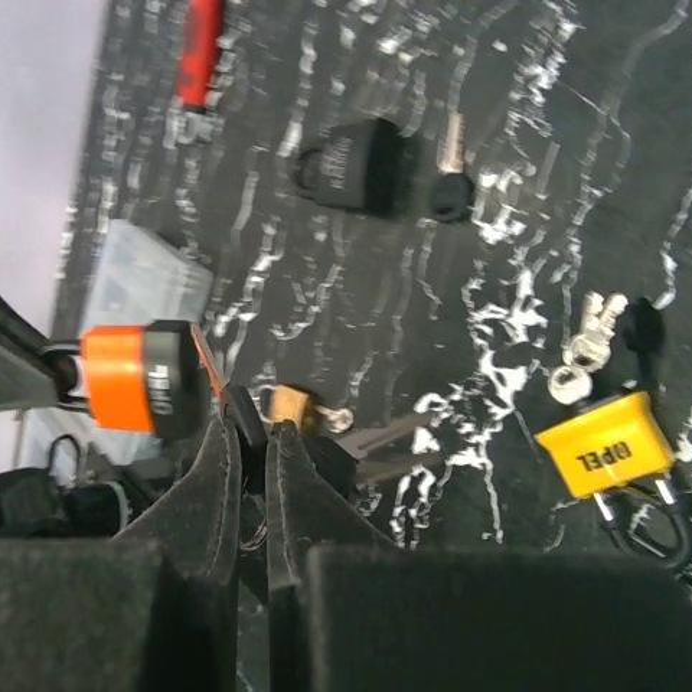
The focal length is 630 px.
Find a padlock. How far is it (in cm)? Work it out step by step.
Location: (346, 166)
Endpoints: (340, 207), (354, 123)
Apparent size = sqrt((354 - 340)^2 + (207 - 123)^2) = 85 px
Actual size: about 5.3 cm
Depth = focal length * actual size / apparent size = 630 * 5.3 / 85 = 39.3 cm
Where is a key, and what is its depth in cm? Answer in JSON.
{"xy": [453, 193], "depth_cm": 36.3}
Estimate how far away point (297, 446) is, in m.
0.123
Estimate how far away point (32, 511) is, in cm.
55.3
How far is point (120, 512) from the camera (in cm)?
60.2
